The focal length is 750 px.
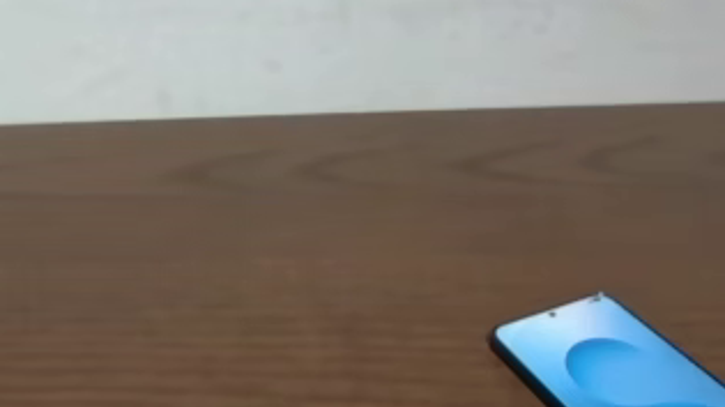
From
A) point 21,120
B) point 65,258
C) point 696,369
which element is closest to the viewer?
point 696,369

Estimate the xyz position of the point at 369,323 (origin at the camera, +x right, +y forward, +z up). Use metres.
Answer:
(0.003, 0.384, -0.062)

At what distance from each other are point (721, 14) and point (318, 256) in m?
0.401

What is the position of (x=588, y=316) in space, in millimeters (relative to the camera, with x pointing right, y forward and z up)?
(111, 381, -56)

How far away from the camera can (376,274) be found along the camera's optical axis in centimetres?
42.1

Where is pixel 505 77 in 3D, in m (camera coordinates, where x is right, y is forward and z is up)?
(0.113, 0.619, 0.101)

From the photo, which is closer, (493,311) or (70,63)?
(493,311)

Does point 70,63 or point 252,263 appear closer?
point 252,263

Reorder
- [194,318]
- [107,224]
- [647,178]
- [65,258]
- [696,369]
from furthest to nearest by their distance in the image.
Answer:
1. [647,178]
2. [107,224]
3. [65,258]
4. [194,318]
5. [696,369]

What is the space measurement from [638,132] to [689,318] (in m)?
0.238

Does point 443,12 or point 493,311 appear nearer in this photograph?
point 493,311

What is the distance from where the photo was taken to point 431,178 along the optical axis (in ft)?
1.713

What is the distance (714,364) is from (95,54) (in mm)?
458

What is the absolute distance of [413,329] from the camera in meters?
0.380

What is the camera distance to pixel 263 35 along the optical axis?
22.52 inches

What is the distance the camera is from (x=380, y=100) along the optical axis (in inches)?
24.12

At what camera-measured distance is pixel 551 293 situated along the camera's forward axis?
0.412 metres

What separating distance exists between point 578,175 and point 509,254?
11.8 centimetres

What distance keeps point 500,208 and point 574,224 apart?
0.150 ft

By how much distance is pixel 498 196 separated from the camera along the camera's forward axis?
502 millimetres

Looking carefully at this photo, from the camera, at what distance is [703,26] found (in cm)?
62.3

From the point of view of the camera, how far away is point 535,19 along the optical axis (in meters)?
0.599

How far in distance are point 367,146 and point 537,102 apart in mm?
161
